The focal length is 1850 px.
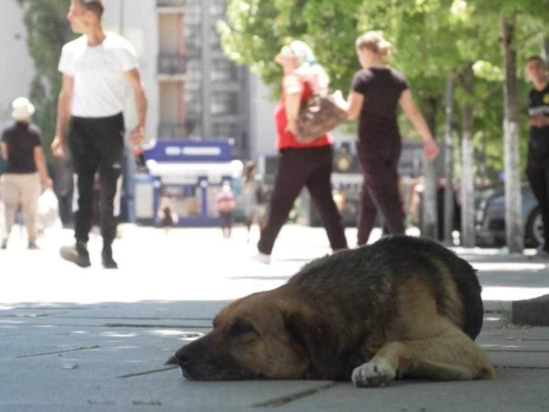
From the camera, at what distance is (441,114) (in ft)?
141

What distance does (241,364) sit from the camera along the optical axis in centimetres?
633

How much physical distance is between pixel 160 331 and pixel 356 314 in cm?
323

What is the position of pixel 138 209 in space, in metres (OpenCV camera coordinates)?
(-5.62, 0.15, 76.54)

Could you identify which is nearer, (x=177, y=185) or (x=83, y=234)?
(x=83, y=234)

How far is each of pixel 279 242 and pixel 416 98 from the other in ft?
15.2

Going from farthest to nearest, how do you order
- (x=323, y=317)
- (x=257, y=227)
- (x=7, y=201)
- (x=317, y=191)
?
(x=257, y=227) → (x=7, y=201) → (x=317, y=191) → (x=323, y=317)

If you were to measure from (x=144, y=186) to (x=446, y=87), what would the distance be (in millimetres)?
41922

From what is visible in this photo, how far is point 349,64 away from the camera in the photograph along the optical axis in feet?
124

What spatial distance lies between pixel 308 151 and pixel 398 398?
33.5ft

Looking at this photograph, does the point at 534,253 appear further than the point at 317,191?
Yes

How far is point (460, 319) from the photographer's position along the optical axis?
6897 millimetres

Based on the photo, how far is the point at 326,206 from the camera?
16.2 m

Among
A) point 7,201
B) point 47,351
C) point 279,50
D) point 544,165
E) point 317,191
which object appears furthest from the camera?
point 279,50

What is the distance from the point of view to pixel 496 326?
9.89 metres

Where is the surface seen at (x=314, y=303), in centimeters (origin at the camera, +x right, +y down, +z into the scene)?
(14, 33, 631)

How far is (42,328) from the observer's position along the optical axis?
31.8ft

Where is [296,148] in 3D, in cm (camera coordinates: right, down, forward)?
(19, -50, 1609)

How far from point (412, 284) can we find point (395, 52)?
23.6 meters

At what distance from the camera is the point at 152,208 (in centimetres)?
7648

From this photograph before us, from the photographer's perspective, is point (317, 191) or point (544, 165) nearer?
point (317, 191)

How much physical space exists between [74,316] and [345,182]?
2360 inches

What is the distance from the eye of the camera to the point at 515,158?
952 inches
